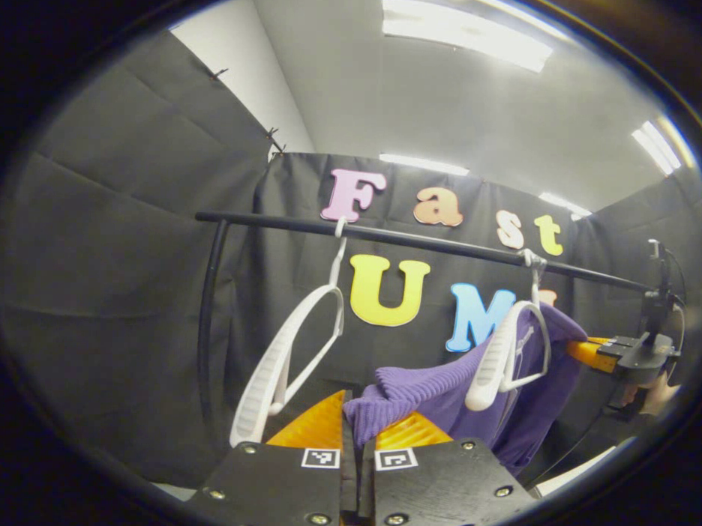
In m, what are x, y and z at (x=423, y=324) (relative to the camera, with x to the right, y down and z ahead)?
(0.278, 0.266, 0.862)

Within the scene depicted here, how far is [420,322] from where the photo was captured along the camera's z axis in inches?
34.09

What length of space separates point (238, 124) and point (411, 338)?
1.374 m

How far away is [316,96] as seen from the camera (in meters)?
1.870

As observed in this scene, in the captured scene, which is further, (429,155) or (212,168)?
(429,155)

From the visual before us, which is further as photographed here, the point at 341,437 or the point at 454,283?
the point at 454,283

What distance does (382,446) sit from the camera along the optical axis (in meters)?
0.069

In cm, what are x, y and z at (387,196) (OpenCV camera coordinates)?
(17.8, -37.1, 112.6)

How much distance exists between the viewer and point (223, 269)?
866 millimetres

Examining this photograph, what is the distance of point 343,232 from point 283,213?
85.6 cm

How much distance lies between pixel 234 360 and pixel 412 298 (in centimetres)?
78.2

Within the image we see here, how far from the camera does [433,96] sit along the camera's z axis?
1.692m

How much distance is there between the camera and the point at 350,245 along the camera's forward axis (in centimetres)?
102.3

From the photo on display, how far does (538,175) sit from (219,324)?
359.6 centimetres

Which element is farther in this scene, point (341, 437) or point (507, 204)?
point (507, 204)

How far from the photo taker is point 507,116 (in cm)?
159.0

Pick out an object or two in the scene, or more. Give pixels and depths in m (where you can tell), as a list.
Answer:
- purple knit garment (450,392)
- black rail (427,242): 0.278 m
- white hanger (506,354)

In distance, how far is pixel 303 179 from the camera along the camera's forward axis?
1.128 m
